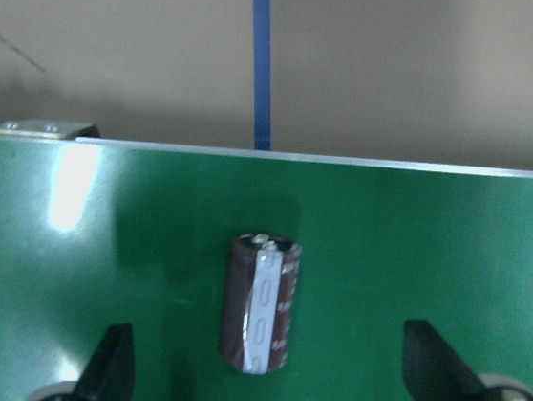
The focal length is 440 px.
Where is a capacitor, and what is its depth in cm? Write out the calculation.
Pixel: (264, 264)
Opposite edges: (249, 372), (268, 235)
Size in the image = √((268 - 249)² + (372 - 235)²) = 138 px
Physical size ≈ 6.0 cm
Distance = focal length × physical size / size in the image = 440 × 6.0 / 138 = 19.1 cm
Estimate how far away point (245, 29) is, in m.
0.254
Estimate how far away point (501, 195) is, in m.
0.210
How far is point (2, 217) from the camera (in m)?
0.185
